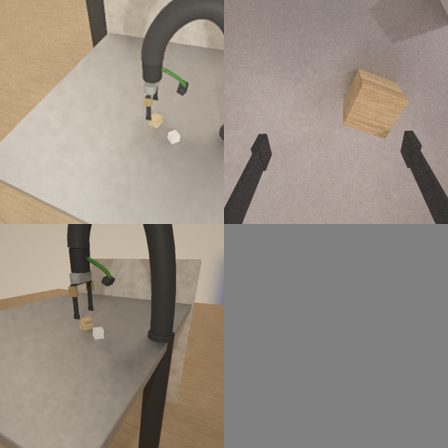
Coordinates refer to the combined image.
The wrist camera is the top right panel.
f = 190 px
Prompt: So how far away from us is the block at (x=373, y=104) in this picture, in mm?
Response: 147 millimetres

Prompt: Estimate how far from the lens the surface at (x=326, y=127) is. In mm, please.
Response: 204 millimetres

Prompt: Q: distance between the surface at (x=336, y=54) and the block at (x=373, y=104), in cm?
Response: 5.5 centimetres

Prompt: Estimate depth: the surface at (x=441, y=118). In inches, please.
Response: 7.7 inches

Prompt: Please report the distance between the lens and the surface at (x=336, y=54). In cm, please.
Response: 16.6 centimetres

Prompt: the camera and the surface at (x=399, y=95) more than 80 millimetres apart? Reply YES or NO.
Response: YES

